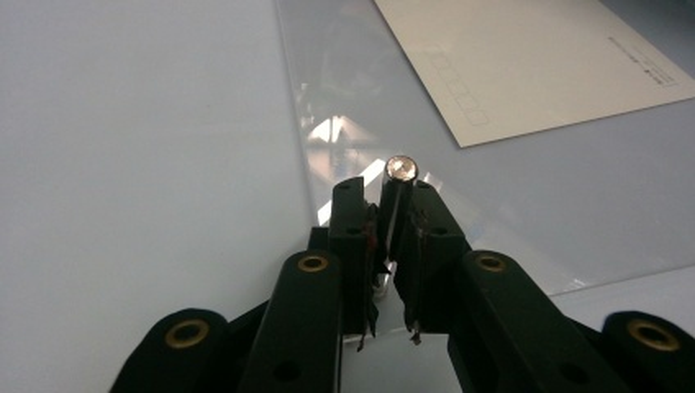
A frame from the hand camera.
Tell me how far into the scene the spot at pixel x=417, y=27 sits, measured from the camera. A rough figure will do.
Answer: Approximately 209 millimeters
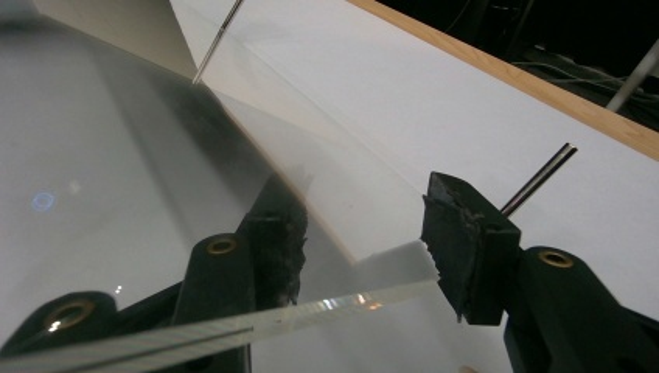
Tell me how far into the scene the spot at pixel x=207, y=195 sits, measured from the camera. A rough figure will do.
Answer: Approximately 200 millimeters
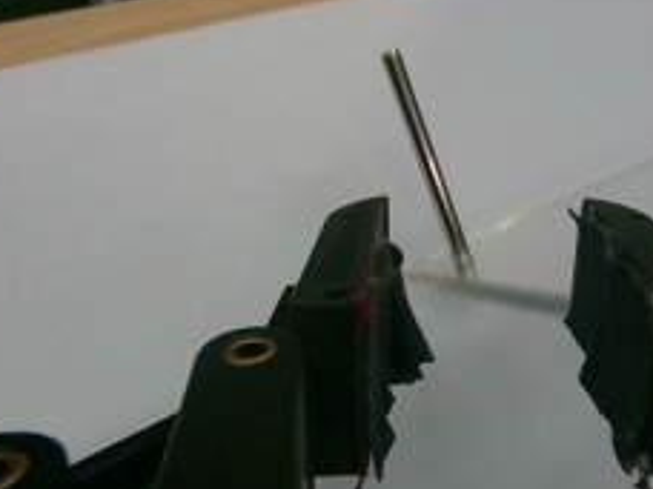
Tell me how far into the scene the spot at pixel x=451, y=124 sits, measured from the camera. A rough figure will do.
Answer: Approximately 255 millimeters
